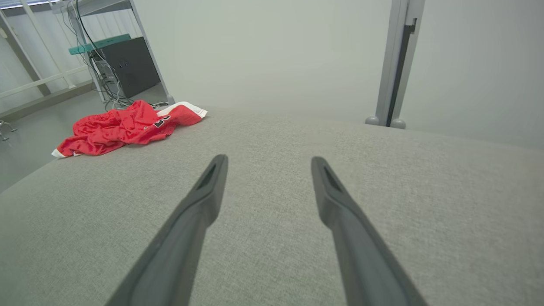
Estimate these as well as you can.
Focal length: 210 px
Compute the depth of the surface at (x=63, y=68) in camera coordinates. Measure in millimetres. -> 2320 mm.
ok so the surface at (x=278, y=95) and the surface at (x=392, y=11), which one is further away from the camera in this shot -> The surface at (x=278, y=95).
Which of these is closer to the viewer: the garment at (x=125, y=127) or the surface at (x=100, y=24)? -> The garment at (x=125, y=127).
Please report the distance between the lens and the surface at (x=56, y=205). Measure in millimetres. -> 305 mm.
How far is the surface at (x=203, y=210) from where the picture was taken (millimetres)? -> 77 mm.
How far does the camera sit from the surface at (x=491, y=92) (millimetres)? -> 468 mm.
